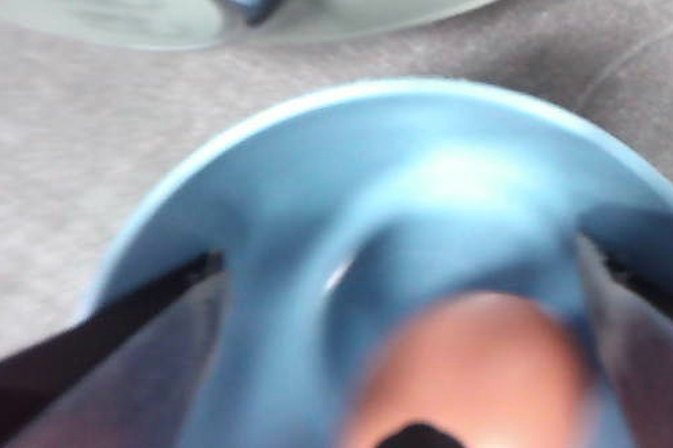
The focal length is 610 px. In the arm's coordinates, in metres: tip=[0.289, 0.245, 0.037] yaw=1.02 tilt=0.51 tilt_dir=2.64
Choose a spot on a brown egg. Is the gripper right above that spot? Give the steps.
Brown egg: pixel (485, 368)
Going straight down, the gripper lands at: (410, 264)
Gap right in the picture ≈ 0.015 m
Gap up in the picture ≈ -0.018 m
Picture right, in the arm's axes = (cos(yaw), sin(yaw)) = (cos(1.02), sin(1.02)) = (0.523, 0.852)
Picture up, in the arm's axes = (-sin(yaw), cos(yaw)) = (-0.852, 0.523)
Move = gap right × picture right + gap up × picture up = 0.015 × (0.523, 0.852) + (-0.018) × (-0.852, 0.523) = (0.023, 0.003) m
Goal = tip + move = (0.289, 0.245) + (0.023, 0.003) = (0.312, 0.248) m
Length of the move = √(0.023² + 0.003²) = 0.023 m
Lined up (within 0.02 m)? 0.023 ≥ 0.02, so no
